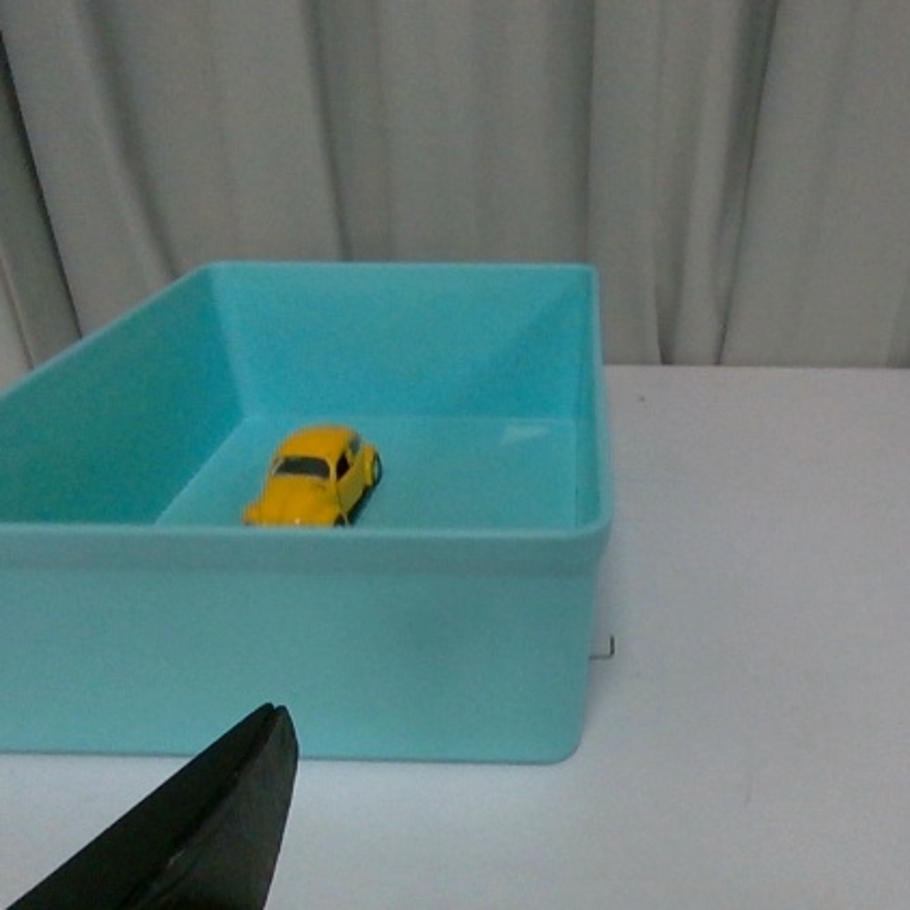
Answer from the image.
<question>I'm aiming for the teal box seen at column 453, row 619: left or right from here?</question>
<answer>left</answer>
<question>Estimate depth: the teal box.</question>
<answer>28.1 centimetres</answer>
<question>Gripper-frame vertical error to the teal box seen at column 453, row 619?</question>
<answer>down 9.7 centimetres</answer>
